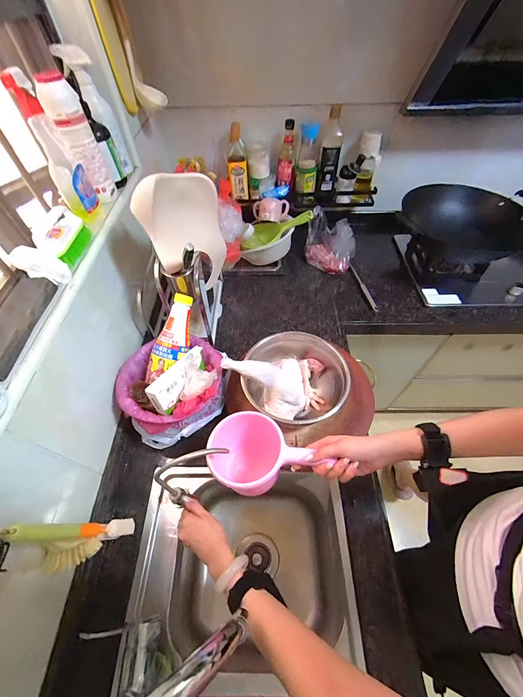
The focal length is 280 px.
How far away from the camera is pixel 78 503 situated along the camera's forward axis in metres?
0.528

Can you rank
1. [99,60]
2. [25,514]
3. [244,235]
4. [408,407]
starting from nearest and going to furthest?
[25,514] < [99,60] < [244,235] < [408,407]

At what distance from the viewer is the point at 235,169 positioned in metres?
0.984

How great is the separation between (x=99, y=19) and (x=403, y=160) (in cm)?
92.3

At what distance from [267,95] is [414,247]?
0.783 meters

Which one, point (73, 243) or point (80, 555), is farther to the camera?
point (73, 243)

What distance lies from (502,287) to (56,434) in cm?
137.4

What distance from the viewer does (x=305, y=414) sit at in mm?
656

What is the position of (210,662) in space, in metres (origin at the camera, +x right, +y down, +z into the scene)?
(-0.050, 0.310, 0.247)

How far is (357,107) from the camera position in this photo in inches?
38.41

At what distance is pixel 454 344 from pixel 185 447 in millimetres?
1001

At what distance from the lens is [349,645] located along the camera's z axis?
44.2 cm

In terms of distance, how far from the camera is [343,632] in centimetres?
45.9

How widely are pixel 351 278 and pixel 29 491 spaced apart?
1086mm

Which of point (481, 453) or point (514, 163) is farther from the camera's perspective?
point (514, 163)

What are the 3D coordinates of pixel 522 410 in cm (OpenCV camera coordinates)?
(36.0, 8.8, 37.4)

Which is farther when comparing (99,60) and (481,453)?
(99,60)

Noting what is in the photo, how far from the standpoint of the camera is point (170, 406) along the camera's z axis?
22.75 inches

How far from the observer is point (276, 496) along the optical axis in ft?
2.282

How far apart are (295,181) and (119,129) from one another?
22.42 inches

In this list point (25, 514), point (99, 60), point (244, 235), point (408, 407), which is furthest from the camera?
point (408, 407)

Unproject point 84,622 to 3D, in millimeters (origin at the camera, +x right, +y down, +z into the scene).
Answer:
(-304, 472, 436)

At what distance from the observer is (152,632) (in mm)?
393
